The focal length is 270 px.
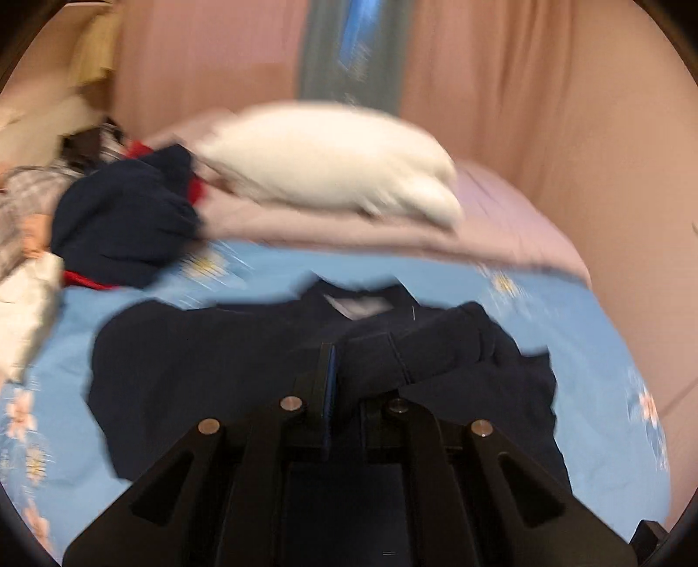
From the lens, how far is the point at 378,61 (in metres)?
0.830

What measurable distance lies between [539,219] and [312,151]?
73.5 cm

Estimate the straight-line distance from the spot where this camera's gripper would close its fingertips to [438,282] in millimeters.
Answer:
386

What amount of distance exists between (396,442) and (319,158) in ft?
1.595

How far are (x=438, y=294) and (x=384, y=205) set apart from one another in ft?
0.649

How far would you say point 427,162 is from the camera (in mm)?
473

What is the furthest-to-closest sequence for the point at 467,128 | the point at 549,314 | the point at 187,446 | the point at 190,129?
the point at 467,128 > the point at 190,129 > the point at 549,314 > the point at 187,446

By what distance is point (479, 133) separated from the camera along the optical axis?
3.585 ft

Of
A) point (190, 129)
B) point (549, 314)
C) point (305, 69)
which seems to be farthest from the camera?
point (305, 69)

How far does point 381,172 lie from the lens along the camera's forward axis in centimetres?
46.5

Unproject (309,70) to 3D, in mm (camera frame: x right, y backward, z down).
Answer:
(-153, -838, -901)

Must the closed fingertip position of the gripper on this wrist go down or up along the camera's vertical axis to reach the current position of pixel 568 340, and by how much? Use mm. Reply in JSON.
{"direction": "down", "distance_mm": 59}

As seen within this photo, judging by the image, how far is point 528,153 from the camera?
1123mm

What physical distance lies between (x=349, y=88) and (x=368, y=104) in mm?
112

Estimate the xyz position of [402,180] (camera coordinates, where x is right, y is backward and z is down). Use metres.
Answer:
(0.104, -0.473, -0.200)

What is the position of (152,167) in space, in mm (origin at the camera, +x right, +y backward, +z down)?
(-267, -271, -164)

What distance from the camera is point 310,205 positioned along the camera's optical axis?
1.649 ft

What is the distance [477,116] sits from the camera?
1.031 metres

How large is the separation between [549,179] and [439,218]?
1152mm

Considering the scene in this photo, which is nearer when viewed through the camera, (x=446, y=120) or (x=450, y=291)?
(x=450, y=291)

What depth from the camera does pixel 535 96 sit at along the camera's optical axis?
35.19 inches

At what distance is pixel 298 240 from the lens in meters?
0.507

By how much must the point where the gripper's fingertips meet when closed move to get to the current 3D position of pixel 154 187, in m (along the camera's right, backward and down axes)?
(-0.254, -0.140, -0.166)

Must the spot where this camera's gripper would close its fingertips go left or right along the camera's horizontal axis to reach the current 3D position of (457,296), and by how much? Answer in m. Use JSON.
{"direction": "right", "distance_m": 0.195}

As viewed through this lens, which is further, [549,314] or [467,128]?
[467,128]

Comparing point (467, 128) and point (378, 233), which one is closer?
point (378, 233)

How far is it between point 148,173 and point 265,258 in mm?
250
